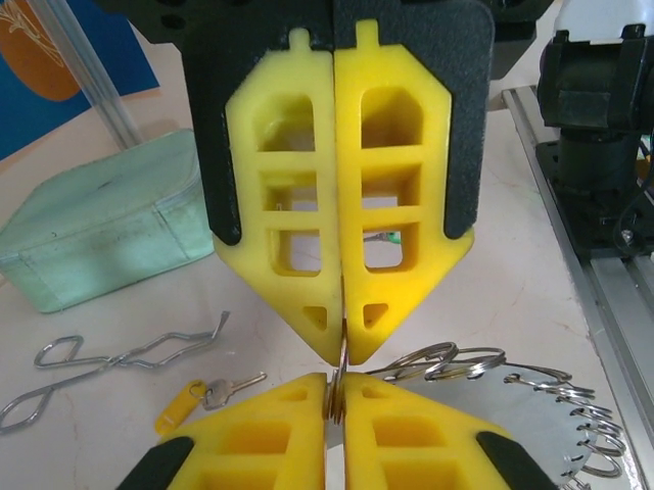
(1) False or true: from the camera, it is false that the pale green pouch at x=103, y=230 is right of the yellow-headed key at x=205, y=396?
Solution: True.
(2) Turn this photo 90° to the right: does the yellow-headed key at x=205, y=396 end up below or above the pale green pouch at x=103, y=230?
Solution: Below.
